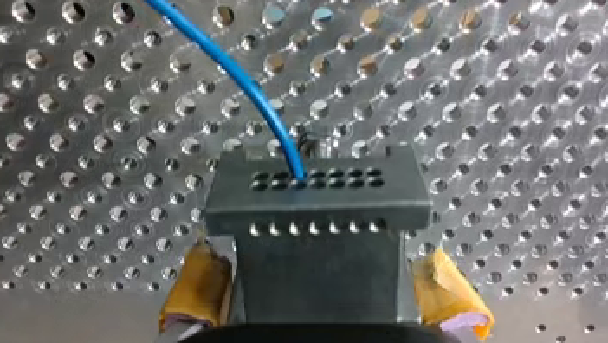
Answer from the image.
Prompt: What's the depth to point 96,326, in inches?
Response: 12.2 in

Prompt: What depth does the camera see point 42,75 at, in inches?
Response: 9.1 in

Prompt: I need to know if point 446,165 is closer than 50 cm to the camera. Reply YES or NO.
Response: YES

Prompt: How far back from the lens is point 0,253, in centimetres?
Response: 28.2 cm

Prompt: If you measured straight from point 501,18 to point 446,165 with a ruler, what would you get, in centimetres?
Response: 7.1 cm

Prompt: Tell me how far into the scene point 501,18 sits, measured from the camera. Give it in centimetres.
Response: 21.6 cm

